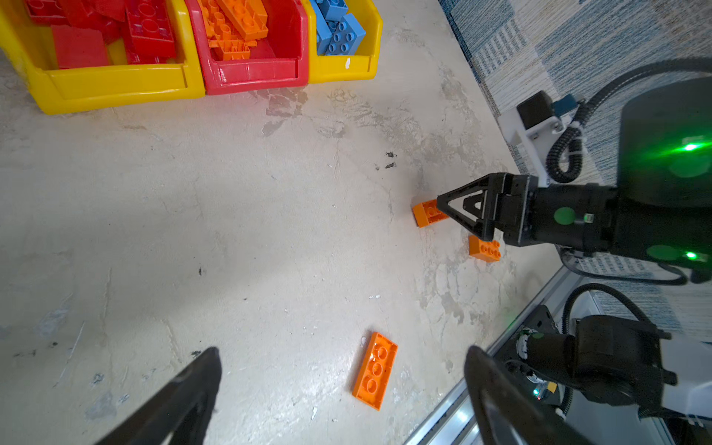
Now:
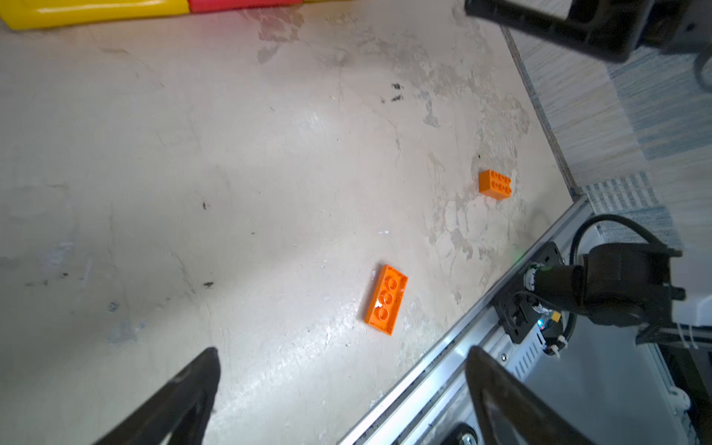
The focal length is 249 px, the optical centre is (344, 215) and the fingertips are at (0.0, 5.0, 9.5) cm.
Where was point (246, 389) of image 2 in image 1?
out of view
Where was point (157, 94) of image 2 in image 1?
[168, 164]
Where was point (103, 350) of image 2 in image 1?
[80, 428]
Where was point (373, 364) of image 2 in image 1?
[360, 442]
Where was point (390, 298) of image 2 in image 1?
[379, 369]
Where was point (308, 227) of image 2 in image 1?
[300, 292]
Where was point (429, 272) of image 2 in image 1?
[420, 338]
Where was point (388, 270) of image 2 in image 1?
[377, 338]
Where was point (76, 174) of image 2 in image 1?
[82, 241]
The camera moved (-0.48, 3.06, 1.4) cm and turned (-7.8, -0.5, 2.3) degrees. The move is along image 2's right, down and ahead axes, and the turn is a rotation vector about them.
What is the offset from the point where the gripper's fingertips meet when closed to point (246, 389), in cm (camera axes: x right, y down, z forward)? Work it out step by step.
Same point in image 1: out of view, so can't triangulate
Depth ≈ 21.2 cm
Right of the camera ≈ -8.3 cm
Down from the camera ≈ 13.8 cm
Offset = (right, down, depth) - fingertips = (-8.3, 13.8, 21.2) - (0.0, 5.0, 9.5) = (-8.3, 8.8, 11.7) cm
Between the fingers? no
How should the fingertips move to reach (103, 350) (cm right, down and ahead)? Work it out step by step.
Same point in image 1: (80, 428)
Lens distortion: small, but non-square pixels can throw off triangulation
Depth ≈ 17.9 cm
Right of the camera ≈ -17.3 cm
Down from the camera ≈ 9.2 cm
Offset = (right, down, depth) - fingertips = (-17.3, 9.2, 17.9) - (0.0, 5.0, 9.5) = (-17.3, 4.2, 8.4) cm
Between the fingers? no
